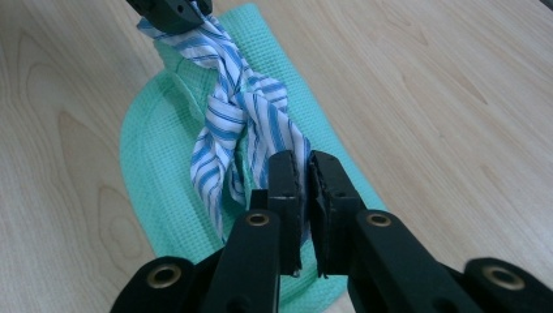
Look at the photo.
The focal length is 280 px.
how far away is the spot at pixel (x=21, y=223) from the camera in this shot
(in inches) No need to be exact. Approx. 6 in.
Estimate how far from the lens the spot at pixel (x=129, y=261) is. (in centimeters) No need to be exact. Approx. 14 cm.
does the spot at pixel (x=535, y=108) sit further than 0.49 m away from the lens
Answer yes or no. No.
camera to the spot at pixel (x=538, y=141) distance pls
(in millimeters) Approx. 225 mm.
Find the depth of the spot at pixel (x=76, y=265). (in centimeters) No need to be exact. Approx. 14 cm.
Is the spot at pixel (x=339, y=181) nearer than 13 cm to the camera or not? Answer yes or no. Yes.
